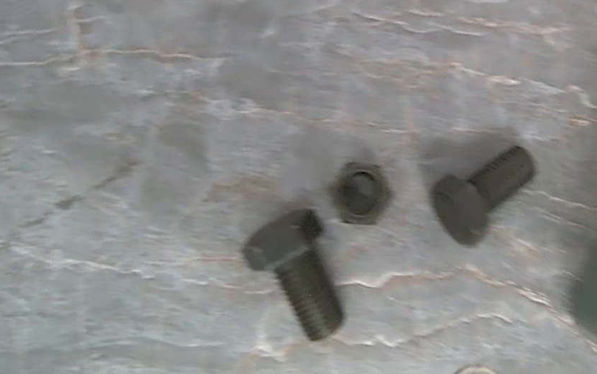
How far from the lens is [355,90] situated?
18.4 cm

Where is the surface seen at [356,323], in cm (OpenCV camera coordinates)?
(2.3, 4.8, 18.3)

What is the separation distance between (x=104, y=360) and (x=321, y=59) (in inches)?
4.81

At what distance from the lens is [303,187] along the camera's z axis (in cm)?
18.5

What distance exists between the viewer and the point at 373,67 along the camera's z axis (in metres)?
0.18

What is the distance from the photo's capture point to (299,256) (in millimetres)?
166

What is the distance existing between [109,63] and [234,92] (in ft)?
0.14

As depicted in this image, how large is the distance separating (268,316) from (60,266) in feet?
0.23

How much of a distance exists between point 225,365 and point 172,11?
4.70 inches

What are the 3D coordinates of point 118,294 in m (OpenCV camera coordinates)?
(-0.057, 0.034, 0.188)

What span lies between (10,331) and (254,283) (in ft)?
0.25

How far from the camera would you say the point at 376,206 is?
6.80 inches

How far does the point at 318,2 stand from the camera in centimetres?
18.5

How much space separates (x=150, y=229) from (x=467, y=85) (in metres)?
0.13

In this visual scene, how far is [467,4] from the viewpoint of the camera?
182mm

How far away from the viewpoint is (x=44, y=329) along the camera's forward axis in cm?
18.9

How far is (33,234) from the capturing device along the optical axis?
0.19 meters

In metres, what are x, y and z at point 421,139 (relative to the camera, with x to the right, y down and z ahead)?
(0.049, -0.017, 0.182)
